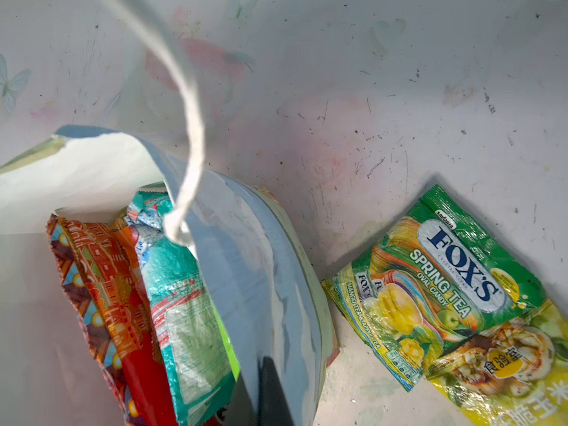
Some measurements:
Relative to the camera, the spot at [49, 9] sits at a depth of forty-four centimetres.
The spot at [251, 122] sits thirty-six centimetres from the camera.
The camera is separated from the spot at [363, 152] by thirty-three centimetres.
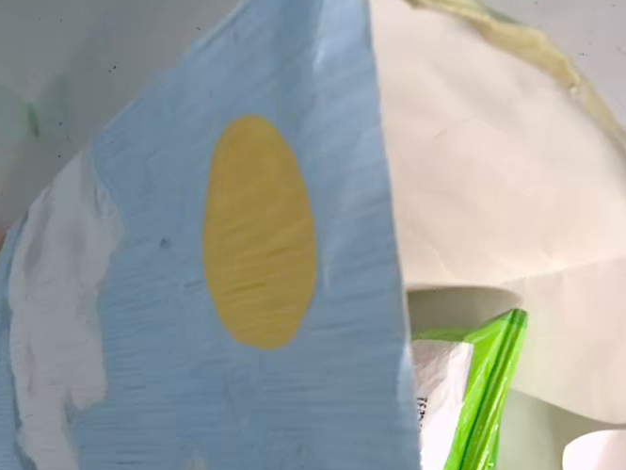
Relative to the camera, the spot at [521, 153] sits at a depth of twelve centimetres.
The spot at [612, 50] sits forty-two centimetres from the camera.
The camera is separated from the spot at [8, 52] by thirty-seven centimetres.
